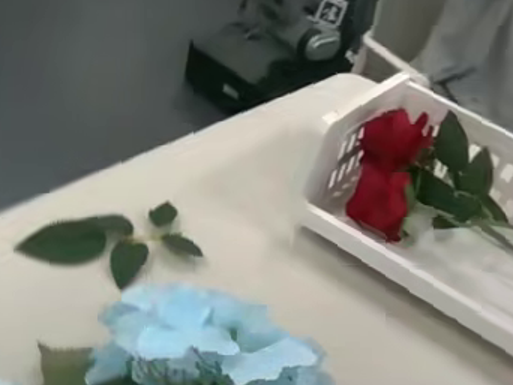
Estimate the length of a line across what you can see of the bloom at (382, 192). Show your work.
Real span ~ 6.4 cm
Edge pixels: (370, 228), (390, 173)
Span in pixels = sqrt((390 - 370)**2 + (228 - 173)**2) = 59 px
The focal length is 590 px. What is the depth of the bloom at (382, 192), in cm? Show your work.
Distance from the camera = focal length * real span / span in pixels = 590 * 6.4 / 59 = 64.0 cm
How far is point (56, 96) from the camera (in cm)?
216.3
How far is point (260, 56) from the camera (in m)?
2.447
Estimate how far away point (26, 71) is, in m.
2.232
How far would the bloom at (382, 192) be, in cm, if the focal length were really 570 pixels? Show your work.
Distance from the camera = focal length * real span / span in pixels = 570 * 6.4 / 59 = 61.8 cm
